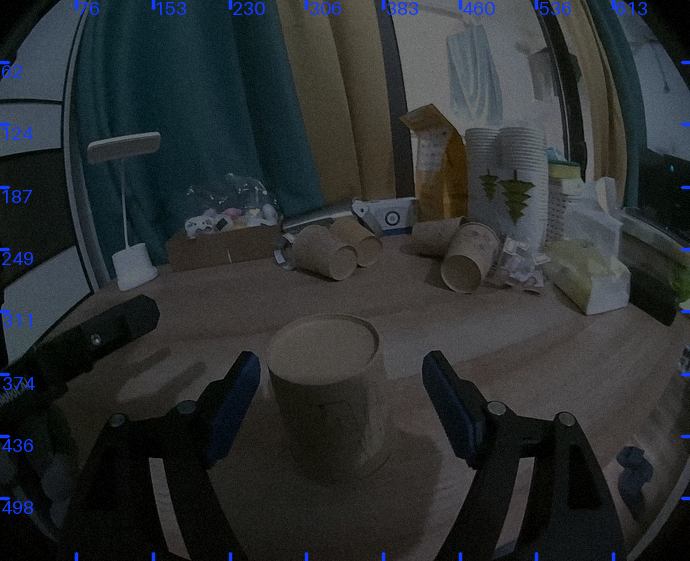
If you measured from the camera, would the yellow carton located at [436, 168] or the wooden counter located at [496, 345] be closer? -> the wooden counter
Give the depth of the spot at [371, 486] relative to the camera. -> 0.116 m
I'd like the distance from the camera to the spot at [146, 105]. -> 0.387 m
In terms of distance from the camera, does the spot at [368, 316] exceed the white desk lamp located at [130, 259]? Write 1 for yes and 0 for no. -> 0
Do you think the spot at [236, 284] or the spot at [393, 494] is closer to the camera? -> the spot at [393, 494]
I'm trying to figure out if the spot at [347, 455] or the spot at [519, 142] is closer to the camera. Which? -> the spot at [347, 455]
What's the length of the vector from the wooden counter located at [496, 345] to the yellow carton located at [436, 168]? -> 0.335 m
